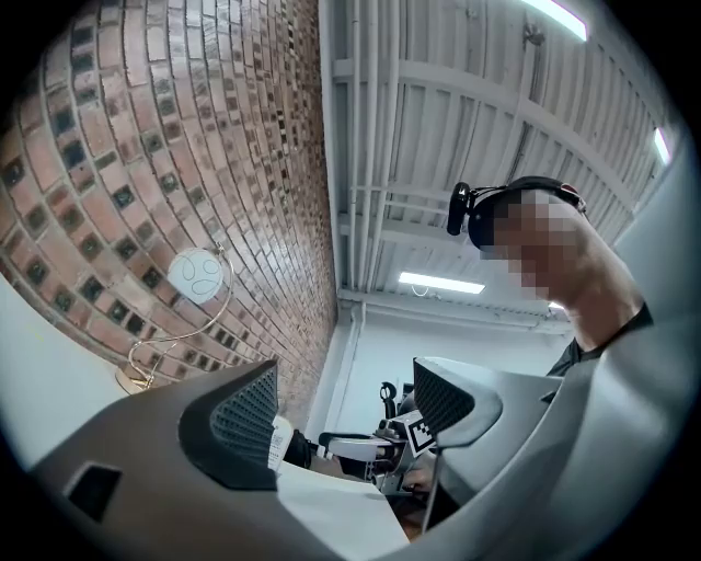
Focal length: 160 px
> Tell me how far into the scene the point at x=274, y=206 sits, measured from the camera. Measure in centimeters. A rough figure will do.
The camera is 74 cm from the point at x=274, y=206.
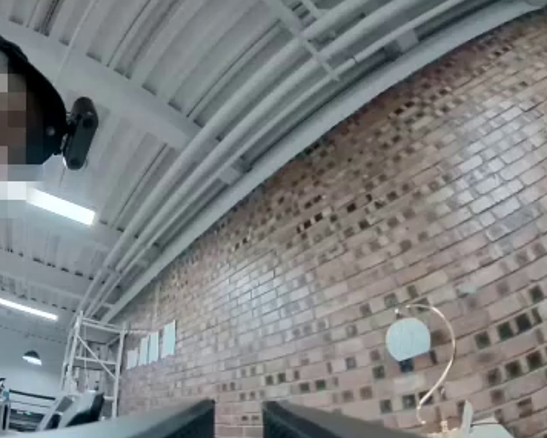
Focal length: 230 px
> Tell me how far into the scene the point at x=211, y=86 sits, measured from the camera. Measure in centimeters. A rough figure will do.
The camera is 179 cm from the point at x=211, y=86.
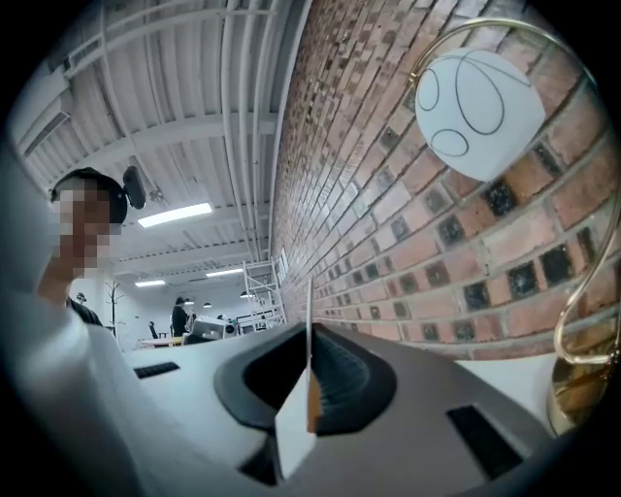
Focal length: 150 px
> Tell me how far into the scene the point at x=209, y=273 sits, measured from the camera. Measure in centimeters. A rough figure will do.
The camera is 397 cm from the point at x=209, y=273.
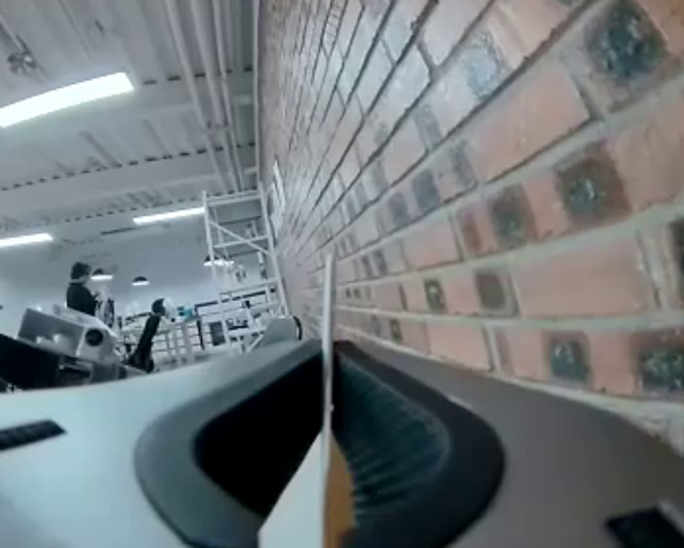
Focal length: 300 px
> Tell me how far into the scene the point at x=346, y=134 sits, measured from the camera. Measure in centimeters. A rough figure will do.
The camera is 51 cm from the point at x=346, y=134.
